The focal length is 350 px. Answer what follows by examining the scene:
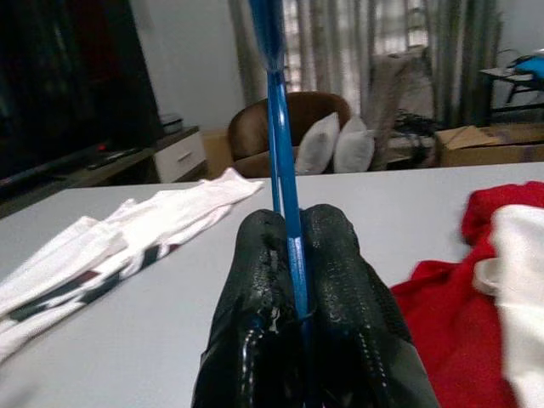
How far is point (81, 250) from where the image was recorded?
0.486m

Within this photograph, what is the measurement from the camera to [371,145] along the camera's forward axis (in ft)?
4.275

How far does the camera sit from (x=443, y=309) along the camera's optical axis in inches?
9.69

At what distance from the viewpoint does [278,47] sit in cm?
9.1

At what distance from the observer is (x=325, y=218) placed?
0.087 metres

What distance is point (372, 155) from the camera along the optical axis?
52.02 inches

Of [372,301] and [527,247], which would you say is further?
[527,247]

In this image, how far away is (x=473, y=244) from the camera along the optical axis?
40.2cm

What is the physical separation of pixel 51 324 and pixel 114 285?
7.9 cm

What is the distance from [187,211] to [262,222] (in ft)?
1.815

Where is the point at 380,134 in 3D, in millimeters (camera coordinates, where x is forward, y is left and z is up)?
(1309, -409, 250)

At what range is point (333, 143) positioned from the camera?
1368 mm

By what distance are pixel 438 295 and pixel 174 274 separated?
31.6 centimetres

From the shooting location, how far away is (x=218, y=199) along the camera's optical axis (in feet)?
2.146

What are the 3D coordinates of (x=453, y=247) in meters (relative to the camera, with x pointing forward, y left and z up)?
(0.410, -0.215, -0.056)

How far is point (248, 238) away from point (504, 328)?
18.7 centimetres

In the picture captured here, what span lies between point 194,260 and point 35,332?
0.628 feet

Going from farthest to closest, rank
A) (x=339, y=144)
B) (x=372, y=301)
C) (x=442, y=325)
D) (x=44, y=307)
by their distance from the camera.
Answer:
(x=339, y=144) > (x=44, y=307) > (x=442, y=325) > (x=372, y=301)

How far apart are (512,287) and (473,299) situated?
3.3 cm

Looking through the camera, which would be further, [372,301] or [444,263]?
[444,263]

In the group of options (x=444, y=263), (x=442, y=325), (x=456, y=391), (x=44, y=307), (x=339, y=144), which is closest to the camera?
(x=456, y=391)

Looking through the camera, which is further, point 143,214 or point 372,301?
point 143,214

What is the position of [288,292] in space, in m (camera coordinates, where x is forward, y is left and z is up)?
(0.064, -0.003, -0.017)
